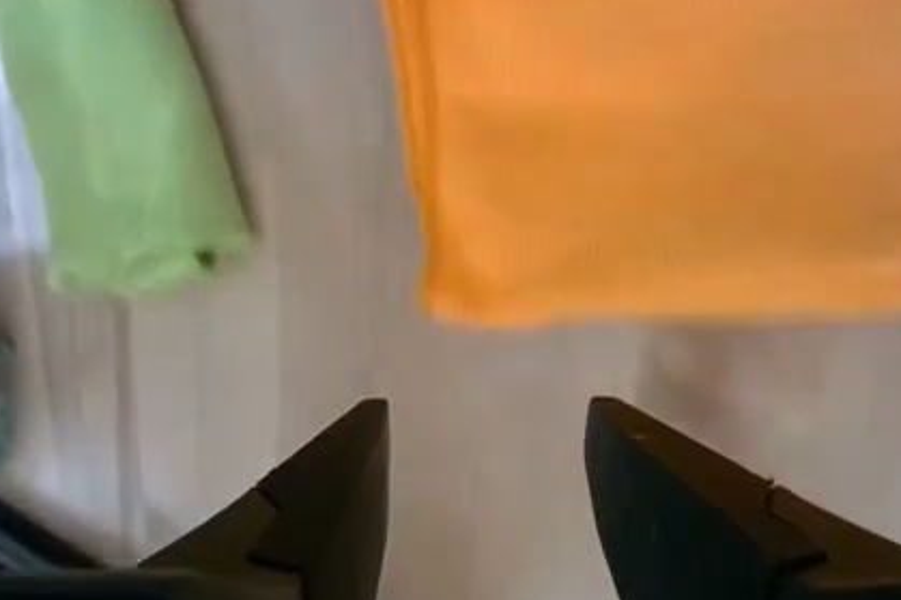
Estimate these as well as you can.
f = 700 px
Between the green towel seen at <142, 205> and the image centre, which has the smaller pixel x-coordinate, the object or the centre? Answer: The object
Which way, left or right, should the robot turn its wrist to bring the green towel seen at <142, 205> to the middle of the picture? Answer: Left
